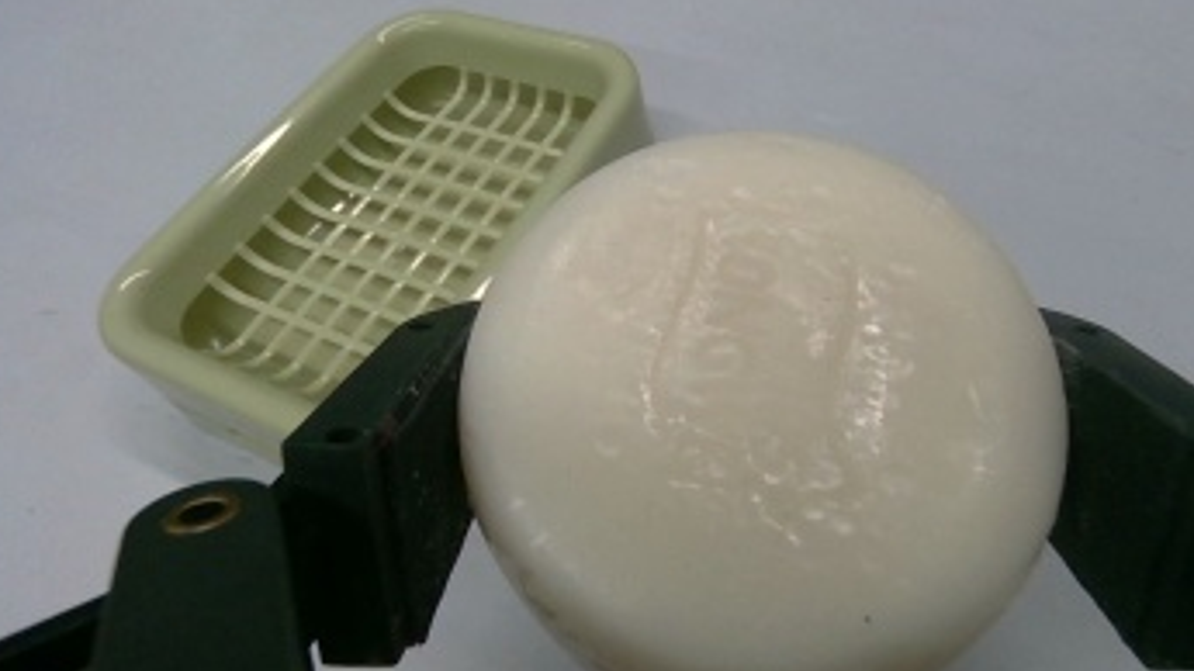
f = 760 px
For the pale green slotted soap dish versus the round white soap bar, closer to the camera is the round white soap bar.
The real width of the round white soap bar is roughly 60 mm.
